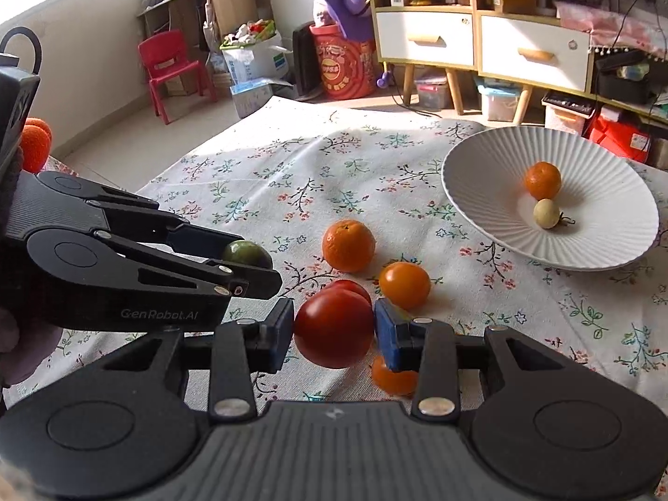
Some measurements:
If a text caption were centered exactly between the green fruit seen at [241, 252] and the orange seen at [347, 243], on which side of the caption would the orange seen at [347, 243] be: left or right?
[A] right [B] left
A
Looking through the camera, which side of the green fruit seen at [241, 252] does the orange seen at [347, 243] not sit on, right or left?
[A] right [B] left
B
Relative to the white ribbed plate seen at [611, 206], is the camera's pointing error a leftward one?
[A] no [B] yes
B
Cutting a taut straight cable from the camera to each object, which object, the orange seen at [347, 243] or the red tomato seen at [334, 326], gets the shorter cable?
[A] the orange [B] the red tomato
B
